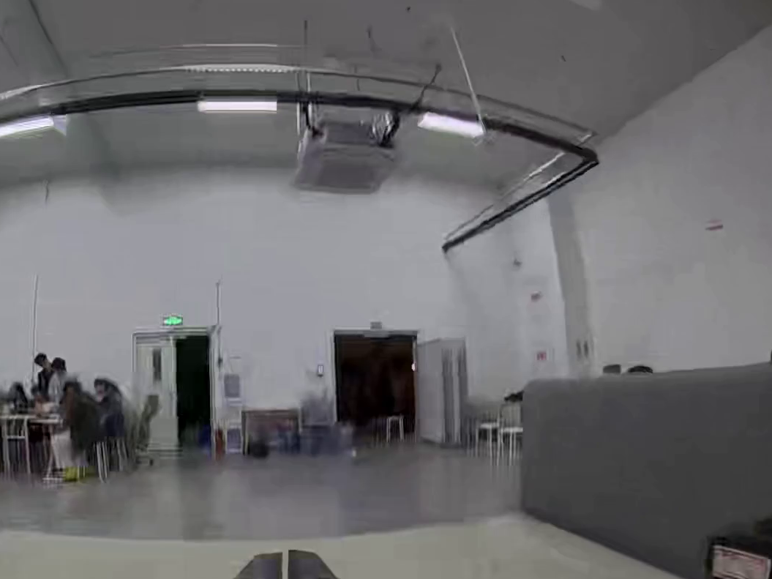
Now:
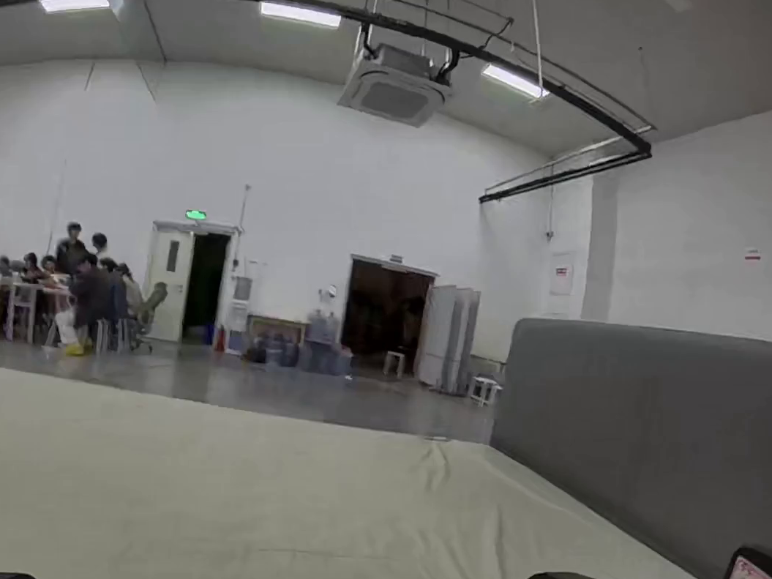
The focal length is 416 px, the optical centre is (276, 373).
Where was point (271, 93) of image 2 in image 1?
[224, 186]
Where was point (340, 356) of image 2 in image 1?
[341, 434]
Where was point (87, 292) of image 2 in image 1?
[79, 418]
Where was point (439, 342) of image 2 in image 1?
[435, 399]
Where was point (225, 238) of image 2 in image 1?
[205, 339]
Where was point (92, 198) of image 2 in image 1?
[68, 318]
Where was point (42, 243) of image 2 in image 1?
[26, 370]
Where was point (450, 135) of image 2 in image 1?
[403, 191]
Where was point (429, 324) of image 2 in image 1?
[421, 383]
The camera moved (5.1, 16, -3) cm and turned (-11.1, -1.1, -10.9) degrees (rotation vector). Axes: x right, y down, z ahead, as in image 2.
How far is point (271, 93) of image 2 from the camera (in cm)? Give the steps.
Same point in image 1: (224, 186)
Lens distortion: too large to triangulate
Estimated depth ≈ 650.9 cm
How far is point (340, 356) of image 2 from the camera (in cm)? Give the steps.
Same point in image 1: (341, 434)
Lens distortion: small
Without the rotation = (341, 434) rotated by (11.1, 1.1, 10.9) degrees = (343, 365)
Parallax in y = 365 − 356 = 9 px, too small to triangulate
Estimated depth ≈ 657.6 cm
